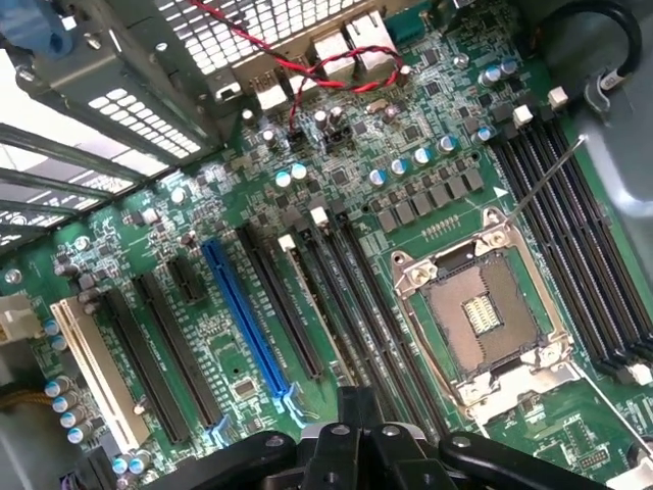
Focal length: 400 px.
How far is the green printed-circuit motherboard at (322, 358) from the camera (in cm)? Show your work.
Actual size: about 29.3 cm
Edges: (152, 464), (600, 186)
Size in pixels = sqrt((600 - 152)^2 + (464 - 186)^2) = 527 px
Distance from the camera = focal length * actual size / size in pixels = 400 * 29.3 / 527 = 22.2 cm
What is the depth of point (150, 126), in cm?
15.7
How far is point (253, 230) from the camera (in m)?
0.214
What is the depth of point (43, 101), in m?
0.114
